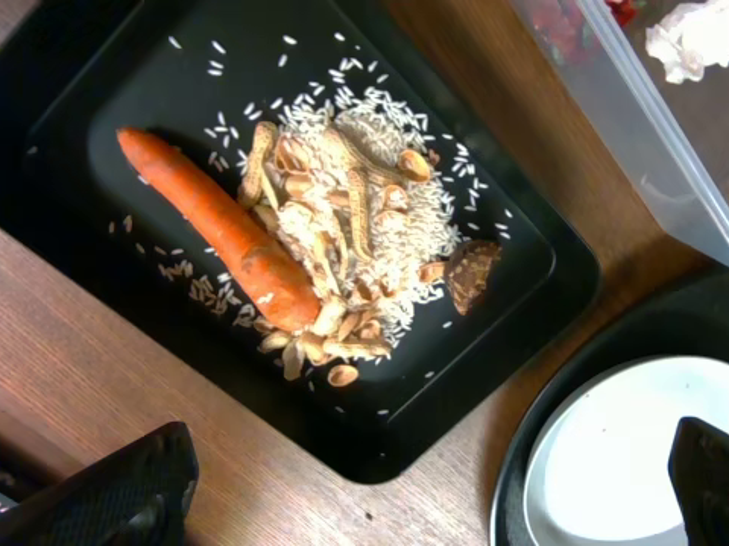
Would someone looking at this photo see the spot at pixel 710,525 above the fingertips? No.
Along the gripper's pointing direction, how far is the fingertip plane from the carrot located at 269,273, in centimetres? About 15.1 cm, forward only.
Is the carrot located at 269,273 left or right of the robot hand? Left, judging by the image.
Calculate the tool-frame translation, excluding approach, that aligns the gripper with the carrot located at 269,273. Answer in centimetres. Move the gripper 8.4 cm to the left and 3.6 cm down.
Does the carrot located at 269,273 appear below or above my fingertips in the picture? The carrot located at 269,273 appears above the fingertips in the picture.
